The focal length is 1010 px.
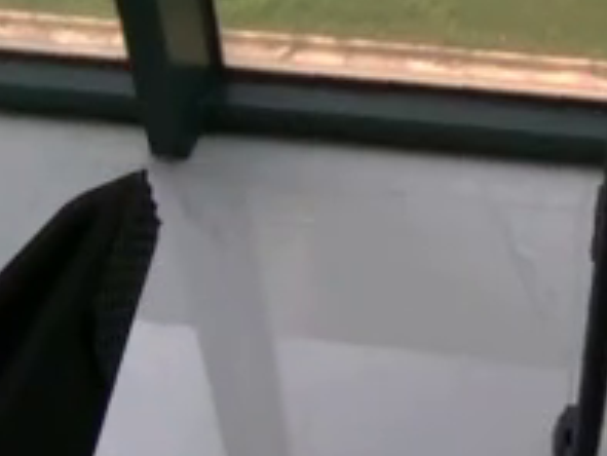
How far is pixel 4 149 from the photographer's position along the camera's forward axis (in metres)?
1.36

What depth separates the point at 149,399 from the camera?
106.6cm

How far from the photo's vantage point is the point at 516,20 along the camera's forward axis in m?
1.30

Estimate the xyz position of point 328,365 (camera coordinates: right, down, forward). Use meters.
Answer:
(0.031, 0.147, 1.088)

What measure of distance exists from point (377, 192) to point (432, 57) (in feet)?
0.70

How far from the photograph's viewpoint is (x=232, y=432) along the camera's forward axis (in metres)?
1.03

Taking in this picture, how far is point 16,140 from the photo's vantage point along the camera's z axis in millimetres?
1370

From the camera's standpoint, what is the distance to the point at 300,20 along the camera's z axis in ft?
4.52

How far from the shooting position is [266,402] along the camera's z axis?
1060mm

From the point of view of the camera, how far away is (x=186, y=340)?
112.1 centimetres

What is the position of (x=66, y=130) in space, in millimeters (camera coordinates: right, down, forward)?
(-300, -127, 1376)

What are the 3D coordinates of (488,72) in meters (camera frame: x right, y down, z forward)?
(0.251, -0.209, 1.330)

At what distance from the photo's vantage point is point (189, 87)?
1.30 meters
